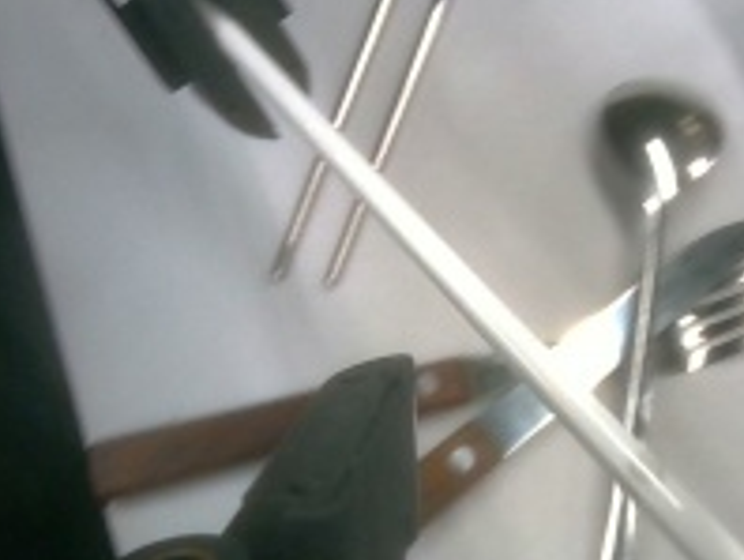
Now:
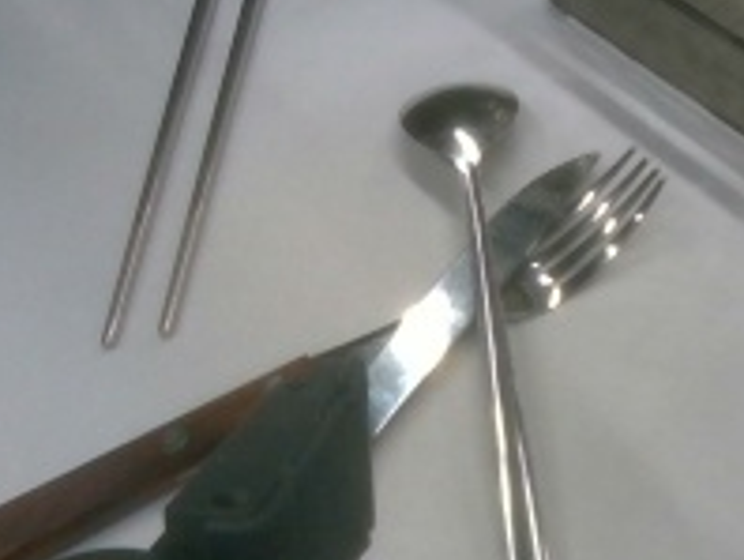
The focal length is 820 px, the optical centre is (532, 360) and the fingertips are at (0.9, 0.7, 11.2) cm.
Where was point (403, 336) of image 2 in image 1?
[558, 355]
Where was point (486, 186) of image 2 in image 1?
[669, 223]
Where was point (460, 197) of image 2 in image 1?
[638, 222]
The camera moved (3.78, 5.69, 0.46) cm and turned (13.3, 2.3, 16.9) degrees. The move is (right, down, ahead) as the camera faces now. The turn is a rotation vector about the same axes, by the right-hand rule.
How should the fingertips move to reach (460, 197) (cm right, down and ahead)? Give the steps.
Match in image 1: (638, 222)
Lens distortion: small
Without the rotation = (638, 222) rotated by (-13.3, -2.3, -16.9) degrees = (588, 392)
Shift in y = 392 - 197 = 195 px
Pixels from centre = 392 - 360 = 32 px
Depth = (focal length · move down - pixels from centre · move ahead) / shift = (820 · 5.69 - 32 · 0.46) / 195 = (4665.8 - 14.72) / 195 = 4651.08 / 195 = 23.9 cm
Right of the camera = (x - centre x) · depth / focal length = (460 - 532) · 23.9 / 820 = -2.1 cm
Down from the camera = (y - centre y) · depth / focal length = (197 - 360) · 23.9 / 820 = -4.8 cm
From the fingertips = (right, down, depth) - fingertips = (-2.1, -4.8, 23.9) - (0.9, 0.7, 11.2) = (-3.0, -5.5, 12.7) cm
Between the fingers? no
